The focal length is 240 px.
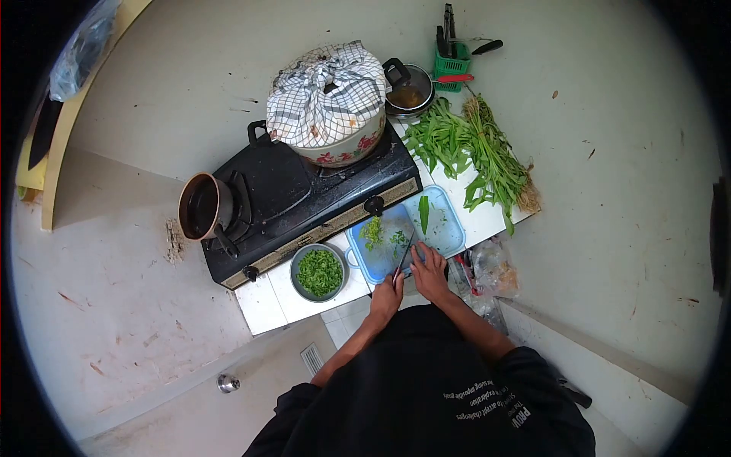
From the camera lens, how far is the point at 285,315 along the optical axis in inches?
28.04

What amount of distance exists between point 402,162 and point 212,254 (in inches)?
25.35

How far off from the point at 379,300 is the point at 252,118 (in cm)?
64.3

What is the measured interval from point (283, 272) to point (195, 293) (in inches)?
12.06

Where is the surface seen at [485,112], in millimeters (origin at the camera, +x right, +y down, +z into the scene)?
(386, -421, 640)

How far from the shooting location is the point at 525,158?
0.583 m

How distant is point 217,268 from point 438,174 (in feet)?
2.501

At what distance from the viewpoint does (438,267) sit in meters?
0.591

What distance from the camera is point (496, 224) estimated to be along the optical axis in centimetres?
62.8

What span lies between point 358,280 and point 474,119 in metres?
0.609

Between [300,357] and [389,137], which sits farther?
[300,357]

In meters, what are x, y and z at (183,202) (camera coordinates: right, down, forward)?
(-0.568, -0.105, 0.534)

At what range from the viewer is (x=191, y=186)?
0.550 m

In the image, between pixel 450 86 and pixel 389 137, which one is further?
pixel 450 86

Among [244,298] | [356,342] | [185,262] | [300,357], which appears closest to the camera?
[356,342]

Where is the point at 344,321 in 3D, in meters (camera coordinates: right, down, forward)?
(-0.189, 0.596, 1.574)

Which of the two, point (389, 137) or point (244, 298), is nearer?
point (389, 137)

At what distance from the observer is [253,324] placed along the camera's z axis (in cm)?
72.9

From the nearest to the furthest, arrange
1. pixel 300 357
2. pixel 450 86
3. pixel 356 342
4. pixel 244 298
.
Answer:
pixel 356 342 → pixel 450 86 → pixel 244 298 → pixel 300 357

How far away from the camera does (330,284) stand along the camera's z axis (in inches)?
25.61

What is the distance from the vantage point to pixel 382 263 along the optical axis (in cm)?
64.8

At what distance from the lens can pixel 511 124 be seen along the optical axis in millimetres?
566

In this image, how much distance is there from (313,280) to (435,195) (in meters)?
0.426
